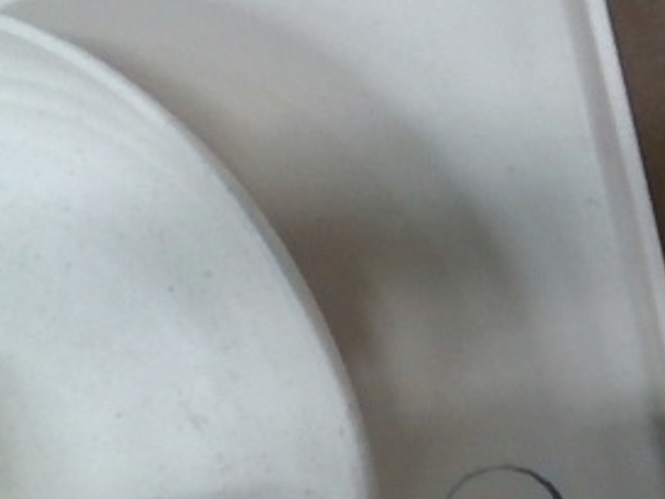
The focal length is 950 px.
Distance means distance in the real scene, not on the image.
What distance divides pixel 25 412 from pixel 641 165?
147 mm

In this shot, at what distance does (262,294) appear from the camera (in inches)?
7.53

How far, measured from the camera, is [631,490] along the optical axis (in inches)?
6.70

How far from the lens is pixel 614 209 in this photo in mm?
163

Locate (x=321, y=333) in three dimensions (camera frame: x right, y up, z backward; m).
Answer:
(-0.002, -0.016, -0.185)

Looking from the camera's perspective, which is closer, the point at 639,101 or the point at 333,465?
the point at 639,101

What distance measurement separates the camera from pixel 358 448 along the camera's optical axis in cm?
18.0

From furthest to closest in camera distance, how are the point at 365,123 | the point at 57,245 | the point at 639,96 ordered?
the point at 57,245 → the point at 365,123 → the point at 639,96

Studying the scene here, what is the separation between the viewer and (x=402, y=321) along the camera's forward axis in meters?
0.185

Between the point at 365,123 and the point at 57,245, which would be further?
the point at 57,245

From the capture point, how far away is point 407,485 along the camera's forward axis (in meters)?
0.191

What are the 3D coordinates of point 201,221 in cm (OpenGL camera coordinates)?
(-2.6, 0.6, -19.4)

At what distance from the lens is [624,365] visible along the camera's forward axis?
167 mm

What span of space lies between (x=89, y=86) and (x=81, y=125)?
0.011 m

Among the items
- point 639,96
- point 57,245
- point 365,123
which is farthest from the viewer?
point 57,245

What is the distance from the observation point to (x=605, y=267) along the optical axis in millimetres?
166

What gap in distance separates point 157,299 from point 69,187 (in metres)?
0.030

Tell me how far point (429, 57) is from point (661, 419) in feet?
0.257

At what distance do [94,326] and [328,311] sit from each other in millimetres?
54

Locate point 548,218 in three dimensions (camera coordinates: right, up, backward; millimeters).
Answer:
(39, 6, -169)

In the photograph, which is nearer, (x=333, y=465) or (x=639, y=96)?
(x=639, y=96)

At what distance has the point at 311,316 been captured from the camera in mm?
185

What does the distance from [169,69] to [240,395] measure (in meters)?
0.068
